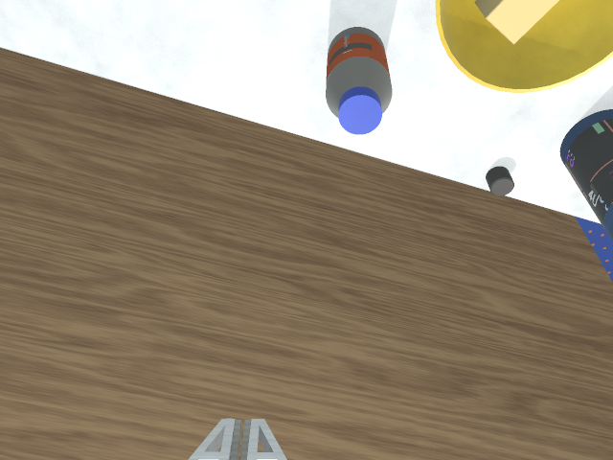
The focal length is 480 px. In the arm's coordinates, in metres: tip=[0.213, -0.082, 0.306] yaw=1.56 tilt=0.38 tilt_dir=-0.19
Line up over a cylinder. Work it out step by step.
Cylinder: pixel (499, 181)
Going straight down, the gripper lands at: (303, 32)
Offset right in the picture ≈ 0.194 m
Offset up in the picture ≈ -0.118 m
Picture right, in the arm's axes = (cos(yaw), sin(yaw)) = (cos(1.56), sin(1.56)) = (0.011, 1.000)
Picture up, in the arm's axes = (-sin(yaw), cos(yaw)) = (-1.000, 0.011)
Move = offset right * picture right + offset up * picture up = 0.194 * (0.011, 1.000) + (-0.118) * (-1.000, 0.011) = (0.120, 0.193) m
Goal = tip + move = (0.213, -0.082) + (0.120, 0.193) = (0.333, 0.111) m
Distance to move = sqrt(0.120^2 + 0.193^2) = 0.227 m
Lined up before moving (within 0.02 m)? 0.227 >= 0.02, so no
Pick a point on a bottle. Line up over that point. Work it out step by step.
Bottle: pixel (357, 80)
Going straight down, the gripper lands at: (303, 32)
Offset right in the picture ≈ 0.042 m
Offset up in the picture ≈ 0.000 m
Picture right, in the arm's axes = (cos(yaw), sin(yaw)) = (cos(1.56), sin(1.56)) = (0.011, 1.000)
Picture up, in the arm's axes = (-sin(yaw), cos(yaw)) = (-1.000, 0.011)
Move = offset right * picture right + offset up * picture up = 0.042 * (0.011, 1.000) + 0.000 * (-1.000, 0.011) = (0.000, 0.042) m
Goal = tip + move = (0.213, -0.082) + (0.000, 0.042) = (0.213, -0.040) m
Distance to move = sqrt(0.000^2 + 0.042^2) = 0.042 m
Lined up before moving (within 0.02 m)? 0.042 >= 0.02, so no
